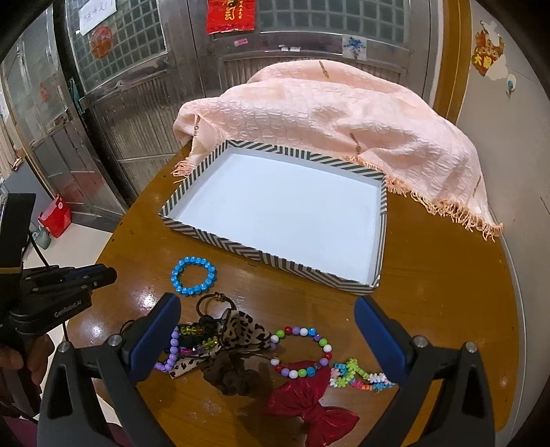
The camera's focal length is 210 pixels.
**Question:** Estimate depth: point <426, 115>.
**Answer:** approx. 31.5 cm

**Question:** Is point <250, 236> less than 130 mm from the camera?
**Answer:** no

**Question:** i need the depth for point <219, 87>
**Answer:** approx. 61.8 cm

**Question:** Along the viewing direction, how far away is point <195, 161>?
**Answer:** approx. 41.1 cm

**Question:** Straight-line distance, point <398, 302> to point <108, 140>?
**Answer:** approx. 146.2 cm

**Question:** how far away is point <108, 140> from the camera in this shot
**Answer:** approx. 90.3 cm

